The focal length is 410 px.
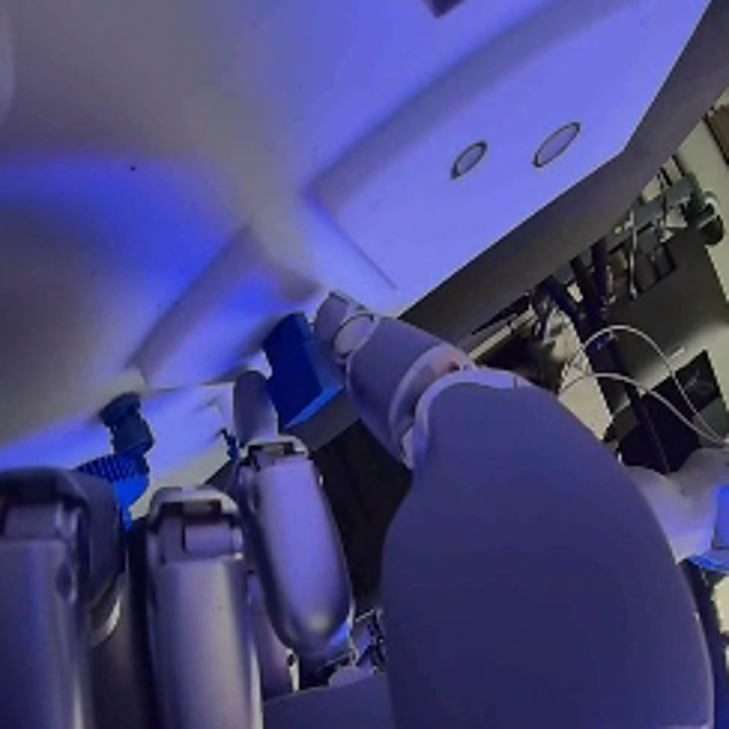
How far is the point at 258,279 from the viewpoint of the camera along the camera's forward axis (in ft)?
0.352

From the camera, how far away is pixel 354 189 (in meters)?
0.100

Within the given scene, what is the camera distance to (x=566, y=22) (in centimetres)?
8.6

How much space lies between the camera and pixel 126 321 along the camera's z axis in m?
0.094

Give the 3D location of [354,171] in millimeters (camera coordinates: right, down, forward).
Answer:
(-3, -39, 98)

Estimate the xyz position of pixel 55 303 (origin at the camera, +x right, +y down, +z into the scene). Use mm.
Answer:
(-65, -13, 71)

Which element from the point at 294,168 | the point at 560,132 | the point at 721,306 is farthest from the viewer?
the point at 721,306

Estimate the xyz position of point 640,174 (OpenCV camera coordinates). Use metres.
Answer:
(0.275, -0.164, 0.341)

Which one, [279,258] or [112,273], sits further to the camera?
[279,258]

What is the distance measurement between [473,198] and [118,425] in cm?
14.2

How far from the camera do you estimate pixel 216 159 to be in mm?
75

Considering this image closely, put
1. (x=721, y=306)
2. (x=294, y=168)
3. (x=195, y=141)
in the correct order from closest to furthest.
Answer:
(x=195, y=141) < (x=294, y=168) < (x=721, y=306)

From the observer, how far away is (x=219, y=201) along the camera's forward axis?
0.278 ft

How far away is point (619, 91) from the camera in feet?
0.428

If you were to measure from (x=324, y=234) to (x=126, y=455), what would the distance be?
3.39 inches

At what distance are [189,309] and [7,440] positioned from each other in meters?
0.064

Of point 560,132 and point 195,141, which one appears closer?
point 195,141

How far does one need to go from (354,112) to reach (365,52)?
0.014 m

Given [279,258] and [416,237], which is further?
[416,237]

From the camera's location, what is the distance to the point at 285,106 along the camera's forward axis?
7.4 cm

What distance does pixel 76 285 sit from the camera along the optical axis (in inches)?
2.85

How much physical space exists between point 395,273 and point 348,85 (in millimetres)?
90
